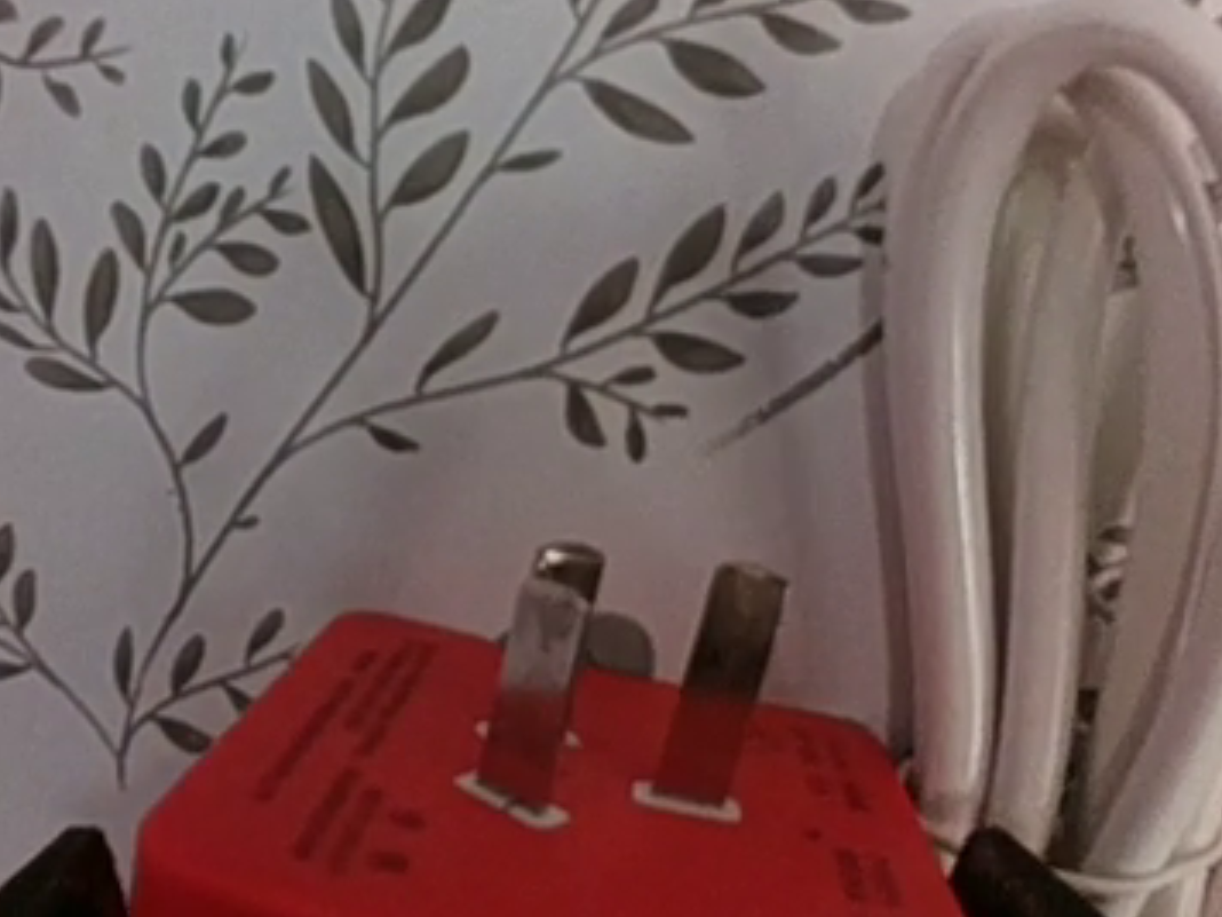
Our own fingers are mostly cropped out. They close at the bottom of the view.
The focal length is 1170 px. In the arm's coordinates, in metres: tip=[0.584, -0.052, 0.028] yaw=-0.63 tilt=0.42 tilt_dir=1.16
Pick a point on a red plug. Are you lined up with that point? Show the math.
Red plug: at (478, 894)
Where the gripper would land: (537, 908)
Offset right in the picture ~ -0.002 m
Offset up in the picture ~ 0.015 m
Picture right, in the arm's axes = (cos(yaw), sin(yaw)) = (cos(-0.63), sin(-0.63)) = (0.808, -0.589)
Picture up, in the arm's axes = (-sin(yaw), cos(yaw)) = (0.589, 0.808)
Move = offset right * picture right + offset up * picture up = -0.002 * (0.808, -0.589) + 0.015 * (0.589, 0.808) = (0.007, 0.013) m
Target = tip + move = (0.584, -0.052) + (0.007, 0.013) = (0.591, -0.039) m
Distance to move = sqrt(0.007**2 + 0.013**2) = 0.015 m
Lined up (within 0.02 m)? 0.015 < 0.02, so yes
